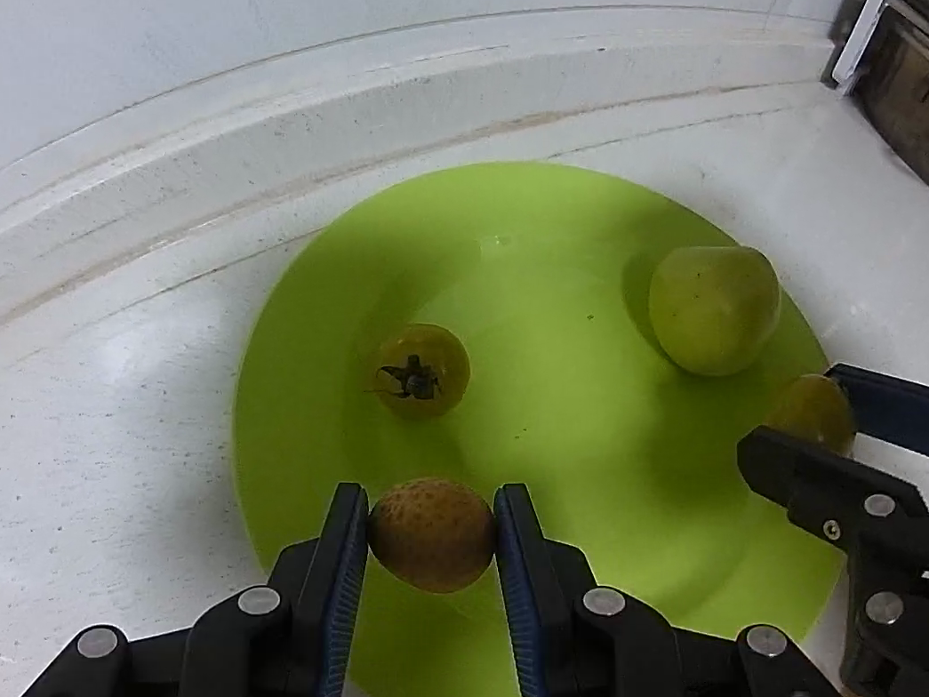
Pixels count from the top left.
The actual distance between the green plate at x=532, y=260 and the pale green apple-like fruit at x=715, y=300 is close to 7.6 cm.
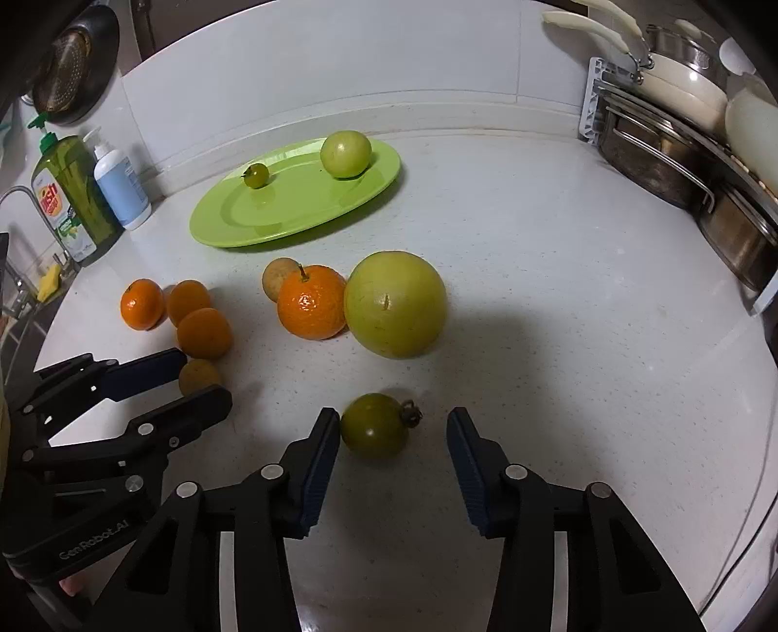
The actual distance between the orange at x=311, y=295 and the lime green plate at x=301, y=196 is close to 17.0 cm.
